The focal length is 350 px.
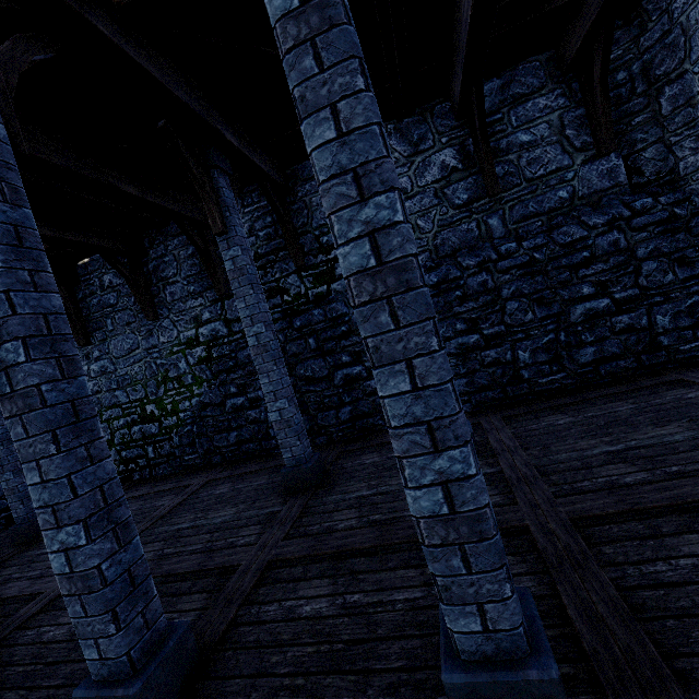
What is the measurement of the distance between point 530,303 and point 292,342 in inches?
189

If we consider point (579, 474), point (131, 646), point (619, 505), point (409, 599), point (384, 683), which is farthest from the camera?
point (579, 474)

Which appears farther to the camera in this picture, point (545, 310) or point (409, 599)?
point (545, 310)

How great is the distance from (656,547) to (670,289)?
5.15 metres

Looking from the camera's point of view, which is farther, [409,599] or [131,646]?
[409,599]

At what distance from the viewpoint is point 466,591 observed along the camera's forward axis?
1688mm

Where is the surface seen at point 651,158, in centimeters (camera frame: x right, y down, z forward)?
(526, -332, 609)

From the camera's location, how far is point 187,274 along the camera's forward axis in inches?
333

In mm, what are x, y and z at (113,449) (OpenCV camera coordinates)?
(-6454, 2728, 9539)

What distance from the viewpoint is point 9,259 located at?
2.24 m

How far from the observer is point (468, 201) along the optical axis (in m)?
6.80

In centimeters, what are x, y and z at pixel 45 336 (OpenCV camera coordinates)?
(-202, -8, 232)

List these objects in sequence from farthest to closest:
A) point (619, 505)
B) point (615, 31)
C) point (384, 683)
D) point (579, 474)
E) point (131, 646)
1. point (615, 31)
2. point (579, 474)
3. point (619, 505)
4. point (131, 646)
5. point (384, 683)

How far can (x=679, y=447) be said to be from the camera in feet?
12.0

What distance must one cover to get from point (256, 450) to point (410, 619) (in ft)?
20.4

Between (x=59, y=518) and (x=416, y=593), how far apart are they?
8.50ft

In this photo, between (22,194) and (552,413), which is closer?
(22,194)

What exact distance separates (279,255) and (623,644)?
7705mm

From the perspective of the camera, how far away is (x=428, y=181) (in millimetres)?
6922

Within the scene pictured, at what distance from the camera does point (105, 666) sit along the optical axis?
2.29m

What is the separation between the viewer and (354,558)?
343 centimetres

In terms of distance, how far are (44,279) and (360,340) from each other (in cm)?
538

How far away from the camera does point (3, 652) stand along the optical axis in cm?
361
